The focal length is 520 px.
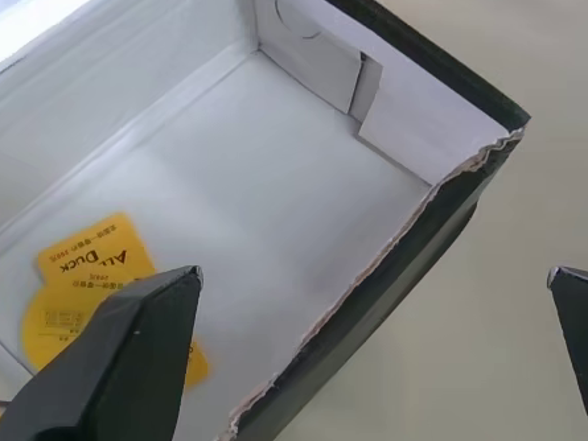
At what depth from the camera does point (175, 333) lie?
8.9cm

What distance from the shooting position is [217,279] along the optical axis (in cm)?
18.9

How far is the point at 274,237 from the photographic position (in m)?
0.196

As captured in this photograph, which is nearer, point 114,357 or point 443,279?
point 114,357

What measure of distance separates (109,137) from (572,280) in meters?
0.175

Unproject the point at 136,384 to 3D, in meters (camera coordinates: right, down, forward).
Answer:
(-0.021, 0.022, 0.070)

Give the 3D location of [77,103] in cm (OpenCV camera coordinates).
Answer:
(-7.6, -4.1, 19.1)

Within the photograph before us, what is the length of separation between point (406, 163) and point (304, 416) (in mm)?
103

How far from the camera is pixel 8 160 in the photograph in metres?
0.182

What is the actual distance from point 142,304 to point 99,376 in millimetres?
16

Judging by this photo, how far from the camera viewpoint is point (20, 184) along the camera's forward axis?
190 millimetres

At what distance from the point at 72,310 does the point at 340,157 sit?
11.3 centimetres

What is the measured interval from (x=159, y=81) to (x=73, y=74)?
0.122 feet

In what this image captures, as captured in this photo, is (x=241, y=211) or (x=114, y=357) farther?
(x=241, y=211)

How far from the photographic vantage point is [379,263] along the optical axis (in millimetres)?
120

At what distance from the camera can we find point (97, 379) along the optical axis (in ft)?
0.204

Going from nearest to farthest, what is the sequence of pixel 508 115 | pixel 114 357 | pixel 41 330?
1. pixel 114 357
2. pixel 508 115
3. pixel 41 330

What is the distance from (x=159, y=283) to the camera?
9.0cm

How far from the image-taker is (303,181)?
205 mm

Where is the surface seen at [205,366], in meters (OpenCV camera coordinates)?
(-0.030, 0.050, 0.176)

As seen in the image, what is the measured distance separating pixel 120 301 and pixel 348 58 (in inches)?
5.32

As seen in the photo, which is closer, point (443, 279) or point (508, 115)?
point (508, 115)

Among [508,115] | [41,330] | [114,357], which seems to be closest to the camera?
[114,357]
